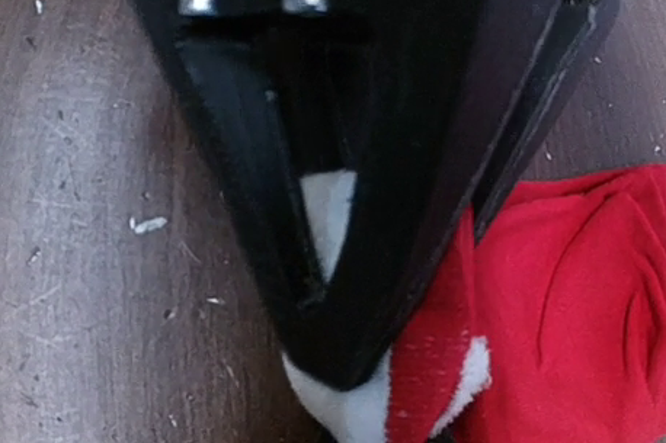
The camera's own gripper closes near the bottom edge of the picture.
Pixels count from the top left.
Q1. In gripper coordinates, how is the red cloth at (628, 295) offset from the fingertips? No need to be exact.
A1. 3 inches right, 0 inches up and 1 inch forward, relative to the hand.

